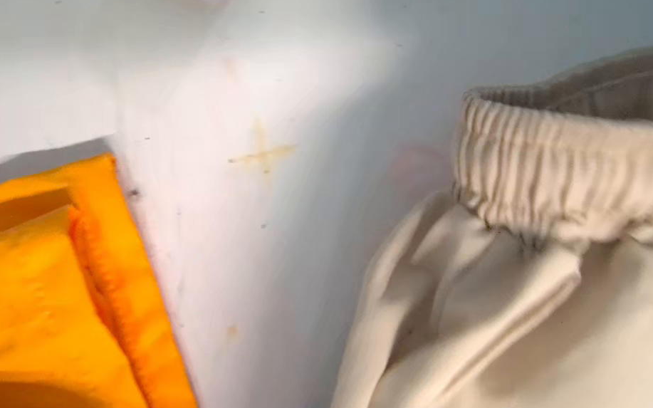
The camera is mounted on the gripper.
Which one is closer to the lens, the spot at [367, 373] or the spot at [450, 28], in this image?
The spot at [367, 373]
Estimate the camera's range to the spot at [111, 196].
207mm
How far from the camera would you say the spot at [132, 336] is?
213mm
Estimate the real-world distance between the spot at [132, 336] and the spot at [111, 196].
58mm
